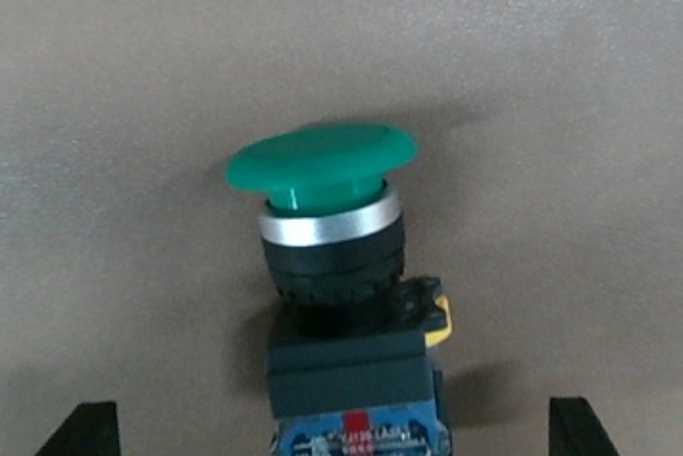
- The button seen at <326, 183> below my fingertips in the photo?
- No.
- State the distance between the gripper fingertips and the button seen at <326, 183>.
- 0.057 m away.
